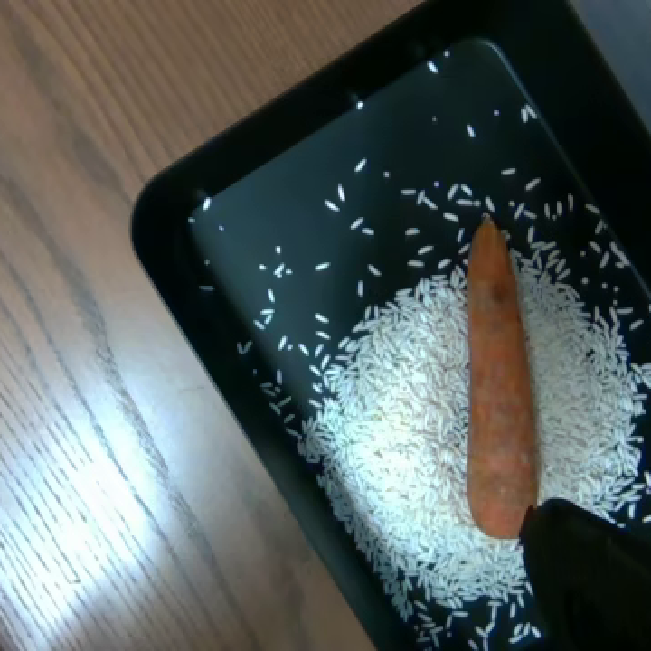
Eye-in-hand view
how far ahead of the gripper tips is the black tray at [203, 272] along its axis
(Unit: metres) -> 0.178 m
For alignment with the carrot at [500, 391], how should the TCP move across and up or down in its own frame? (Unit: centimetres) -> 10.3 cm to the right; 5.4 cm down
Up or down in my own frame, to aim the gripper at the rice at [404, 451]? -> down
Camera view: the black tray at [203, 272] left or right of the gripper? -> left
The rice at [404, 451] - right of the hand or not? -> yes
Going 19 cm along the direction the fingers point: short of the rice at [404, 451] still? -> no
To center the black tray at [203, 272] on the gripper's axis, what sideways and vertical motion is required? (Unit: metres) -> 0.018 m to the left; 0.022 m down
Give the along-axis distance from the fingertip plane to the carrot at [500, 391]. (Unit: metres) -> 0.129 m
